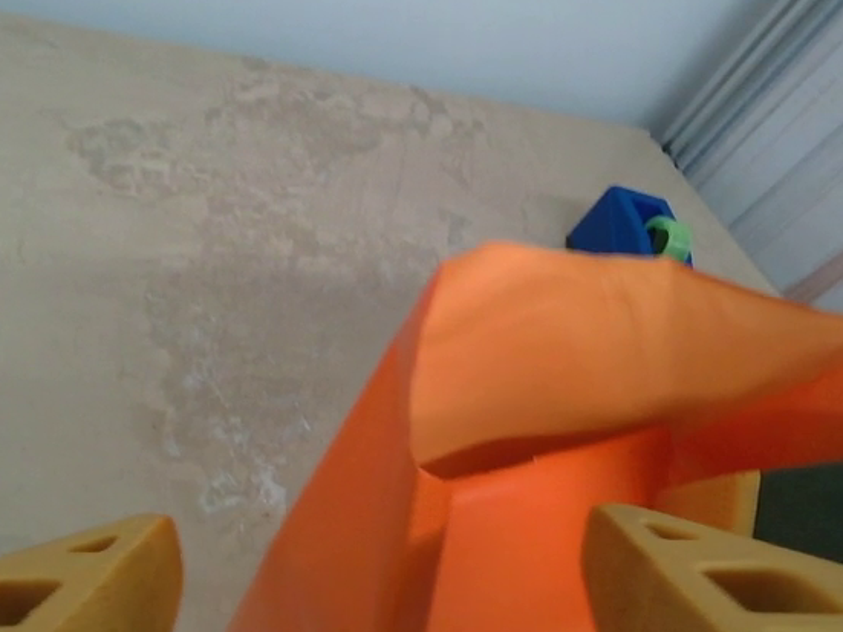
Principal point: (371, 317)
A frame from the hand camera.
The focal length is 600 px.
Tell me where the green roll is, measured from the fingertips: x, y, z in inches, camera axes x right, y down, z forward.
(8.8, -3.7, 13.9)
